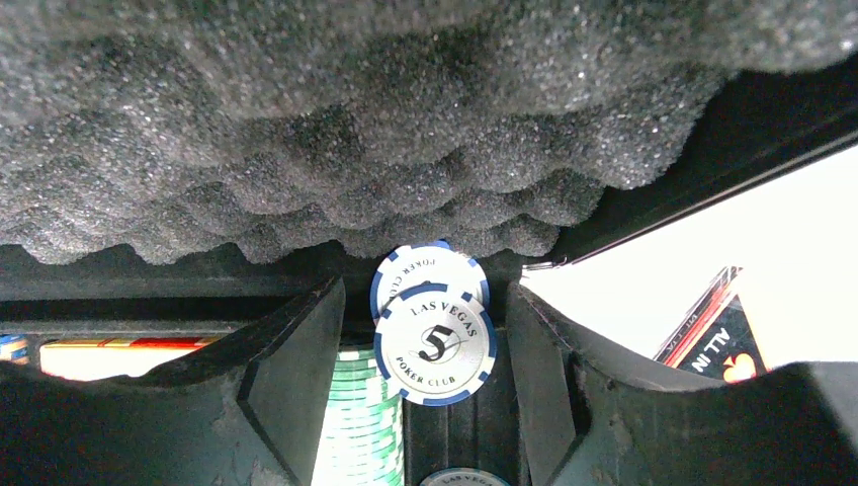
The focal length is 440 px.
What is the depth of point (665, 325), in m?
0.19
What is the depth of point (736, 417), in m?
0.04
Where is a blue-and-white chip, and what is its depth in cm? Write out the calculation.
Location: (436, 343)
Edge pixels: (374, 344), (496, 344)
Size in pixels = 496 - 374 = 122 px
Physical size ~ 3.6 cm
Distance = focal length * physical size / size in pixels = 440 * 3.6 / 122 = 13.0 cm
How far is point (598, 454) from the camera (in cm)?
6.7
